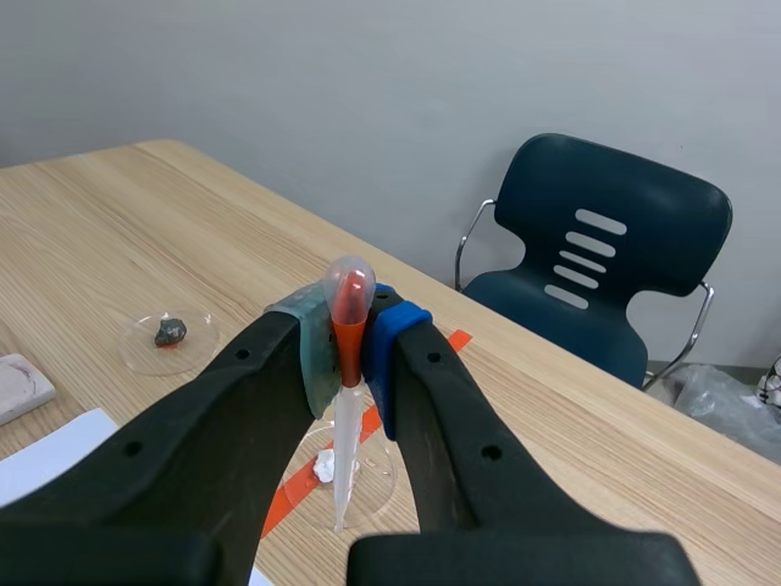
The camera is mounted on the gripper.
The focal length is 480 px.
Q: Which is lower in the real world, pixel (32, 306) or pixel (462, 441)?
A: Pixel (32, 306).
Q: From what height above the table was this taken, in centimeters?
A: Approx. 35.5 centimetres.
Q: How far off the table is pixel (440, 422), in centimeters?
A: Approx. 29.8 centimetres.
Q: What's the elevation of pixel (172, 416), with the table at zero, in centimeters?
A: Approx. 29.5 centimetres.
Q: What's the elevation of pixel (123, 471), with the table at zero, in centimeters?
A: Approx. 29.7 centimetres.
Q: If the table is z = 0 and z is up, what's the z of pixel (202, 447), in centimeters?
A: Approx. 29.2 centimetres.
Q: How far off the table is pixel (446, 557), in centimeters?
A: Approx. 31.2 centimetres.
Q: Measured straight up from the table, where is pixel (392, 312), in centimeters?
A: Approx. 28.8 centimetres.
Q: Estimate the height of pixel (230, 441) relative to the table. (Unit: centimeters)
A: Approx. 28.6 centimetres.
